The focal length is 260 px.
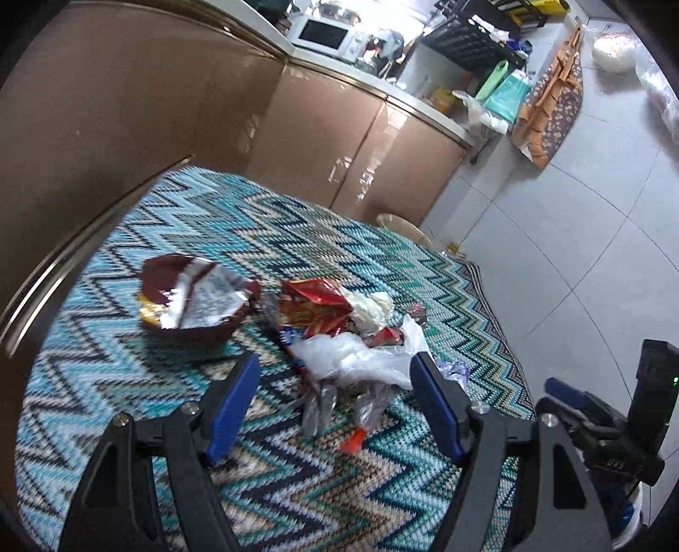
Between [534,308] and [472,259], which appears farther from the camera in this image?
[472,259]

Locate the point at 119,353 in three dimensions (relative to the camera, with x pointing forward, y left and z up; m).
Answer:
(0.134, 0.156, -0.049)

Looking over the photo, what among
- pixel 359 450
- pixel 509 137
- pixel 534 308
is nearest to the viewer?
pixel 359 450

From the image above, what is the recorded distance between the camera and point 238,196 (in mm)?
337

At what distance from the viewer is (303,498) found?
0.413ft

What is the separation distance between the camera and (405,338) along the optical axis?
0.740ft

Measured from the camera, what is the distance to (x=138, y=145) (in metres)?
0.279

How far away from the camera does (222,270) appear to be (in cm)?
19.9

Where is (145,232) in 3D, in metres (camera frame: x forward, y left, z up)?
(0.219, 0.203, 0.057)

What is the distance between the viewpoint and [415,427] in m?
0.201

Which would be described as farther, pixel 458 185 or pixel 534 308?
pixel 458 185

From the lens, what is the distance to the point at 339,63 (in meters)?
0.775

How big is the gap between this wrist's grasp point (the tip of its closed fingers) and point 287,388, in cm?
7.8

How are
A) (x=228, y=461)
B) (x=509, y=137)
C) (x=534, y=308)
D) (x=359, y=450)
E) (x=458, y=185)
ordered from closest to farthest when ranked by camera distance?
(x=228, y=461) < (x=359, y=450) < (x=534, y=308) < (x=509, y=137) < (x=458, y=185)

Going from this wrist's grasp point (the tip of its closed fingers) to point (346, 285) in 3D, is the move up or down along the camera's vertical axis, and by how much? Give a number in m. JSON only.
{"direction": "up", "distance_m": 0.035}

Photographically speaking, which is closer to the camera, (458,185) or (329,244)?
(329,244)

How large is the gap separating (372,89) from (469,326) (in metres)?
0.999

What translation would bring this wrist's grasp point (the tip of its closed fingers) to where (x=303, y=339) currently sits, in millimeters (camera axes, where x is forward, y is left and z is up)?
(60, 24, -6)

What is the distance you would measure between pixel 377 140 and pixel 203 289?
1.068 metres

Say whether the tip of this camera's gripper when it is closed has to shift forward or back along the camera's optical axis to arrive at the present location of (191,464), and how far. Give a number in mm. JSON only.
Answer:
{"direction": "back", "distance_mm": 82}

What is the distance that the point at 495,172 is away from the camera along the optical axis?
88.1 centimetres

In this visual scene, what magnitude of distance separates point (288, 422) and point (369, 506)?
0.292 feet

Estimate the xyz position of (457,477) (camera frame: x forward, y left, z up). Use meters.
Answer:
(0.172, -0.112, -0.178)

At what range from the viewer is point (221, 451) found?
6.4 cm

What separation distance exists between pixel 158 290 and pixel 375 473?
0.204 m

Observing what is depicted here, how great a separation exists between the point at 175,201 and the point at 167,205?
1.4cm

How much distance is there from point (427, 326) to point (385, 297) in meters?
0.090
